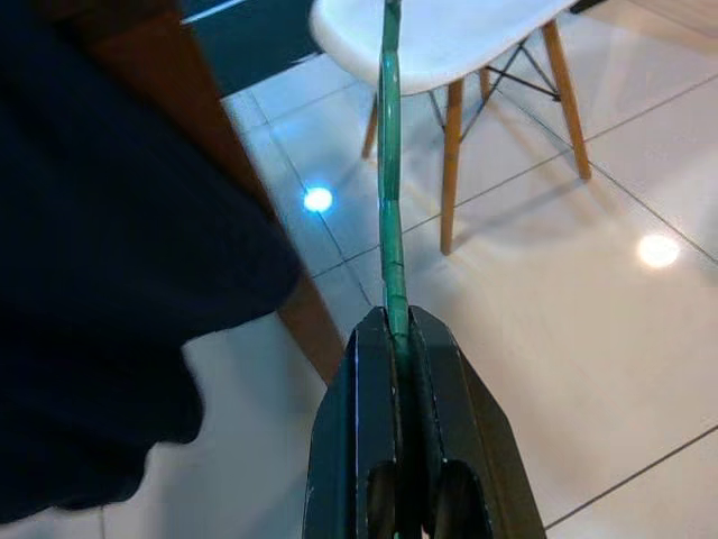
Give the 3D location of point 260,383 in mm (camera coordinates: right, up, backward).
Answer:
(-168, -207, -780)

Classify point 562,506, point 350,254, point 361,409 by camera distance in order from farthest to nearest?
point 350,254, point 562,506, point 361,409

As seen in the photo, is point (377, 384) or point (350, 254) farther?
point (350, 254)

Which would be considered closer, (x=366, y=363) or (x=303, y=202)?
(x=366, y=363)

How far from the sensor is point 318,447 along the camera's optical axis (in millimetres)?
72

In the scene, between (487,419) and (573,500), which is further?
(573,500)

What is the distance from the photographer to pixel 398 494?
0.068m

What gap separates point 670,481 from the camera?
610 millimetres

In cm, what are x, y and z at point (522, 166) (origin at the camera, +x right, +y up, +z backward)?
(33.1, 19.4, -92.6)

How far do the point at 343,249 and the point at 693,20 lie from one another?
98.6cm

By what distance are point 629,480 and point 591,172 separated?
0.553m

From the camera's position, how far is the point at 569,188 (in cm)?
88.2

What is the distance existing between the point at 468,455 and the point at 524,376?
714 millimetres

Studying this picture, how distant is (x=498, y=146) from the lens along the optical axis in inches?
37.88

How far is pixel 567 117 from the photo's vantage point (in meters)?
0.792

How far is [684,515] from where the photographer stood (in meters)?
0.588

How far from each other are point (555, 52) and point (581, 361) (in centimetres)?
47.8

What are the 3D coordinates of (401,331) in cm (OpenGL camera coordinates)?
(0.8, -1.4, -9.1)

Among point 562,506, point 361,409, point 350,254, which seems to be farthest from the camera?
point 350,254

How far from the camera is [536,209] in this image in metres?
0.871

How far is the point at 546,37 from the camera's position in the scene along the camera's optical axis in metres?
0.677

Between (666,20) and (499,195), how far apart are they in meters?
0.663

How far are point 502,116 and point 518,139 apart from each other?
0.263 feet
